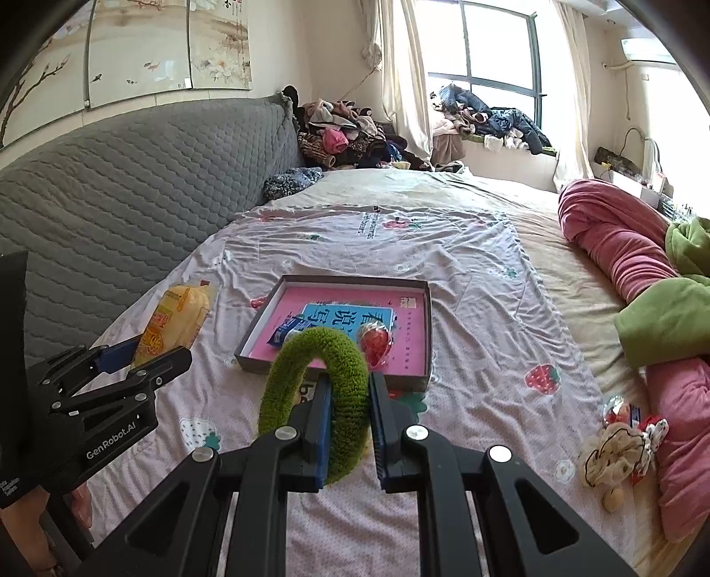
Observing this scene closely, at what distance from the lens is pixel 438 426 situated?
0.319m

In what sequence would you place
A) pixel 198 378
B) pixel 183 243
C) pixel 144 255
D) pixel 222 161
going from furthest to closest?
pixel 222 161 > pixel 183 243 > pixel 144 255 > pixel 198 378

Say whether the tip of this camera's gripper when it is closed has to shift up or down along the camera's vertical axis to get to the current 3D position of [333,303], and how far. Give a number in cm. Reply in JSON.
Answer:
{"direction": "up", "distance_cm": 5.0}

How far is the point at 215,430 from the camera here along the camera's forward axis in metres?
0.329

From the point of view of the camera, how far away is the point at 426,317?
0.473m

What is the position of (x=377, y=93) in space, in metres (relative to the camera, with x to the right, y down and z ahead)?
(0.226, -1.987, 1.910)

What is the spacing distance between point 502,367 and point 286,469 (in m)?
0.403

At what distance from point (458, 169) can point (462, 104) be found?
0.964 metres

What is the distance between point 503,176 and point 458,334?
104.53 inches

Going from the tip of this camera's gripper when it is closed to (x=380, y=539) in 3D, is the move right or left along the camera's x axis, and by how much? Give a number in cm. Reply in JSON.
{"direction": "right", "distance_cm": 2.8}

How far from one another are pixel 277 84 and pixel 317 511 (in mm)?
2407

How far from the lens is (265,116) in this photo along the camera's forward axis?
3.965ft

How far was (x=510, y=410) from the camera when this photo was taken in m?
0.314

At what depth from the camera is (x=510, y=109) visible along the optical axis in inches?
76.48

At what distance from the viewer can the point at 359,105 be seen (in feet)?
6.606

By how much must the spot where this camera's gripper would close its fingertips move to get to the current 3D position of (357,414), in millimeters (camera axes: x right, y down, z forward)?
(1, 5, -27)

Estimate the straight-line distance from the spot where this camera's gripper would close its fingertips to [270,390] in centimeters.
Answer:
4.8

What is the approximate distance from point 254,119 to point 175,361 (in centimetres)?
149.5

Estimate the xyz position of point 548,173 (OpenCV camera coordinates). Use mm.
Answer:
(2063, -1439, 2054)

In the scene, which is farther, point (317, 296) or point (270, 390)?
point (317, 296)

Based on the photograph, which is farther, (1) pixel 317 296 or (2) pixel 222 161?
(2) pixel 222 161

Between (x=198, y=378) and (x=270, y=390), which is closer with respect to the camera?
(x=270, y=390)

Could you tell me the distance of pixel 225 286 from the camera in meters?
0.610

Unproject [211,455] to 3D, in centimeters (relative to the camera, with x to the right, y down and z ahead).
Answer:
(-3.9, 4.0, 6.0)

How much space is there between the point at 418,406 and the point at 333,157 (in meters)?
1.732

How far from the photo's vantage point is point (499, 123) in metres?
1.956

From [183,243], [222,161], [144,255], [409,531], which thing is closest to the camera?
[409,531]
